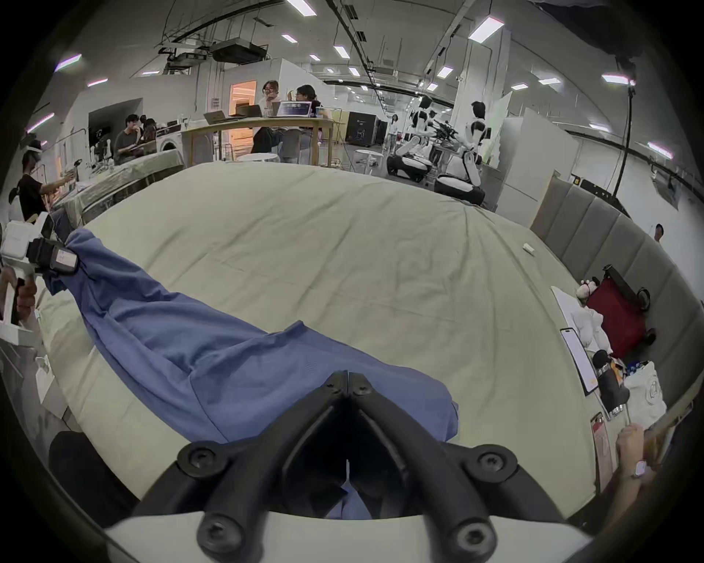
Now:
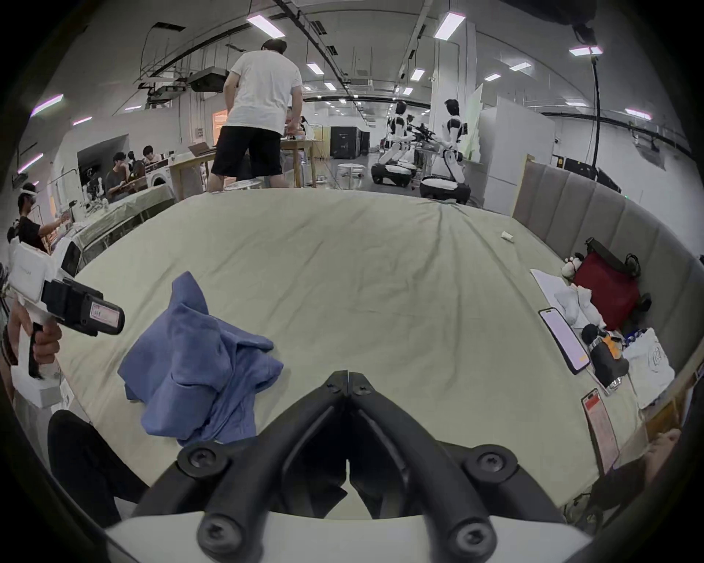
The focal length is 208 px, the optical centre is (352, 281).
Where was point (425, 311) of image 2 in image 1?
[464, 317]
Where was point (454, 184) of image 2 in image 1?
[470, 186]
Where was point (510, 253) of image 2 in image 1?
[532, 266]
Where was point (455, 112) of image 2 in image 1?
[481, 115]
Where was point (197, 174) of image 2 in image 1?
[209, 142]
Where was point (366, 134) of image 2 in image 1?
[384, 124]
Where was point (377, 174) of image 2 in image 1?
[391, 165]
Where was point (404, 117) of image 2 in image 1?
[427, 112]
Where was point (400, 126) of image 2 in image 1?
[422, 120]
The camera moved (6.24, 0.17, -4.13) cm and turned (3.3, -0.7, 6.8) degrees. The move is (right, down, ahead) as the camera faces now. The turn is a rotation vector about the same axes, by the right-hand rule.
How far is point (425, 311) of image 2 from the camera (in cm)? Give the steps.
Same point in image 1: (464, 317)
Lens distortion: too large to triangulate
Estimated depth ≈ 32.6 cm
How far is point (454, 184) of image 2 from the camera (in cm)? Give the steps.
Same point in image 1: (470, 186)
Lens distortion: too large to triangulate
Estimated depth ≈ 239.0 cm
